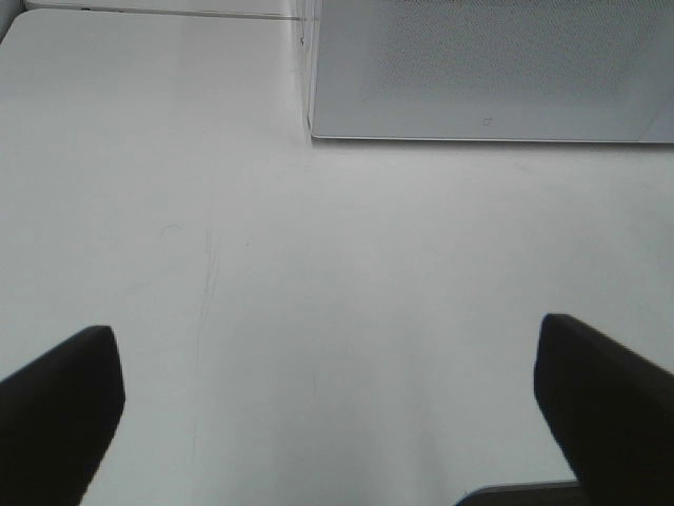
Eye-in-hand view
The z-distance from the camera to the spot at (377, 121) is twenty inches.
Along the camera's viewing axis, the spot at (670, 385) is three inches out.
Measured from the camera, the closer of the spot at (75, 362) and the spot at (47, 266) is the spot at (75, 362).
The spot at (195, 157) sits twenty inches from the camera.
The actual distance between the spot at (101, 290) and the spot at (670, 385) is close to sixteen inches.
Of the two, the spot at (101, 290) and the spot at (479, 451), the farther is the spot at (101, 290).
